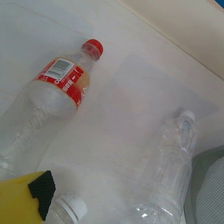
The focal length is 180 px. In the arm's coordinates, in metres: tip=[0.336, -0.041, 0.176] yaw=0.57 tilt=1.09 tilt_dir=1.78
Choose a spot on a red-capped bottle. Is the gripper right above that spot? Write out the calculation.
Red-capped bottle: pixel (60, 89)
Where the gripper would land: (76, 198)
Error right in the image ≈ -0.040 m
Error up in the image ≈ 0.105 m
Image right, in the arm's axes = (cos(yaw), sin(yaw)) = (cos(0.57), sin(0.57)) = (0.842, 0.540)
Image up, in the arm's axes = (-sin(yaw), cos(yaw)) = (-0.540, 0.842)
Move = error right × image right + error up × image up = -0.040 × (0.842, 0.540) + 0.105 × (-0.540, 0.842) = (-0.090, 0.067) m
New position = tip + move = (0.336, -0.041) + (-0.090, 0.067) = (0.246, 0.026) m
Length of the move = √((-0.090)² + 0.067²) = 0.112 m
Lined up (within 0.02 m)? 0.112 ≥ 0.02, so no
